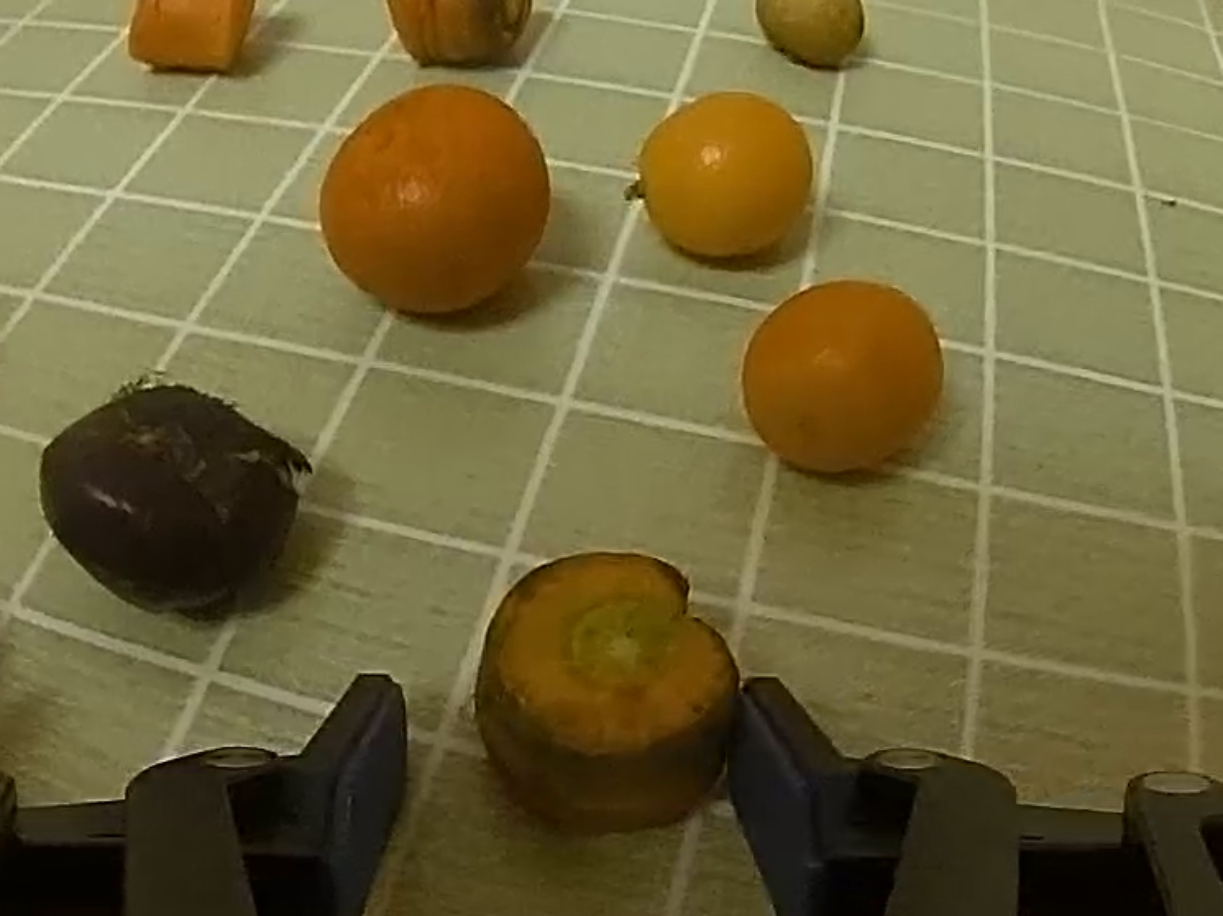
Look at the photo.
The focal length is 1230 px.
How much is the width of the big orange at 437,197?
The big orange at 437,197 has a width of 4.3 cm.
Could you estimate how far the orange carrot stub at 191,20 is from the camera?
Measured from the camera, the orange carrot stub at 191,20 is 28.2 cm away.
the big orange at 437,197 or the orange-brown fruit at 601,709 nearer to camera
Of the orange-brown fruit at 601,709 and the big orange at 437,197, the one nearer the lens is the orange-brown fruit.
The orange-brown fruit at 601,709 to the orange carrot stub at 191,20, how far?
Taking depth into account, the orange-brown fruit at 601,709 and the orange carrot stub at 191,20 are 21.1 cm apart.
